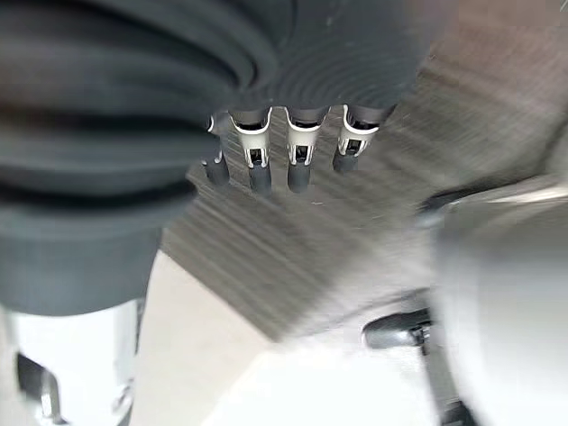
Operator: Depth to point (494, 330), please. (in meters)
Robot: 0.170
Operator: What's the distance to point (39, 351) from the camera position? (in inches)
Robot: 2.3
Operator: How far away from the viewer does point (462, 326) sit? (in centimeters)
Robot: 19.2
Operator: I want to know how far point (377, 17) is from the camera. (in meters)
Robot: 0.074
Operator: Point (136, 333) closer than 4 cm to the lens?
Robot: no
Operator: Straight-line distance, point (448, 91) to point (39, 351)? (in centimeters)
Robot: 60.1
